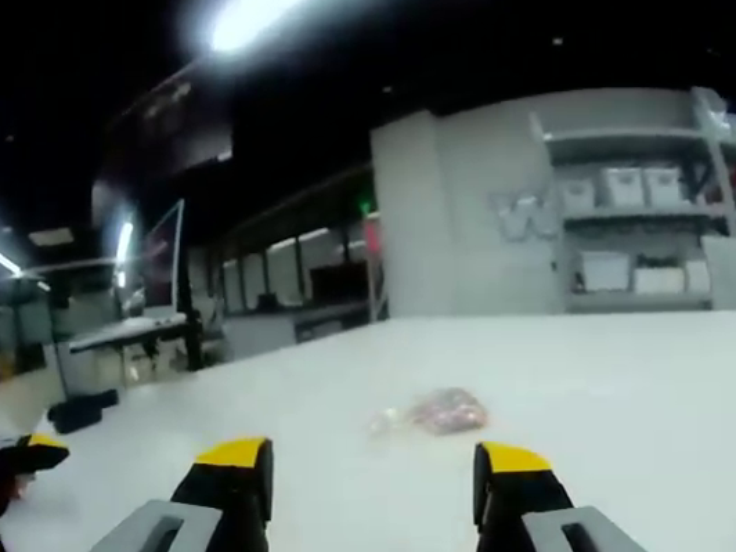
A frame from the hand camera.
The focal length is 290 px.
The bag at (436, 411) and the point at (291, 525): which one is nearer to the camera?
The point at (291, 525).
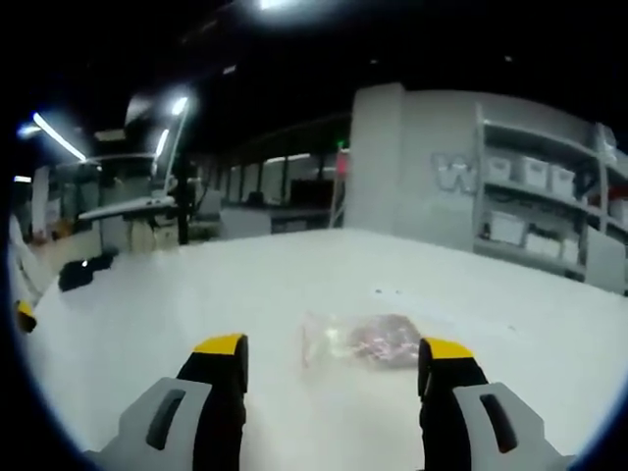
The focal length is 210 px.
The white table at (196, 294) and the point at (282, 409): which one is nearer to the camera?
The point at (282, 409).
